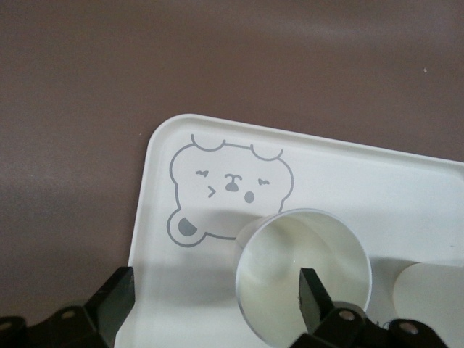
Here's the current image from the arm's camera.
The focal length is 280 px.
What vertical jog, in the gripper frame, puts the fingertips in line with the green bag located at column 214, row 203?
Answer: I can't see the green bag here.
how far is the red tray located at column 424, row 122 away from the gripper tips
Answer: I can't see the red tray here.
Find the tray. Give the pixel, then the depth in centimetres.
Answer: column 218, row 145, 23.3 cm
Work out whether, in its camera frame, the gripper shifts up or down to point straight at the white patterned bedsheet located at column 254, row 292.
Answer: This image doesn't seem to have a white patterned bedsheet in it.
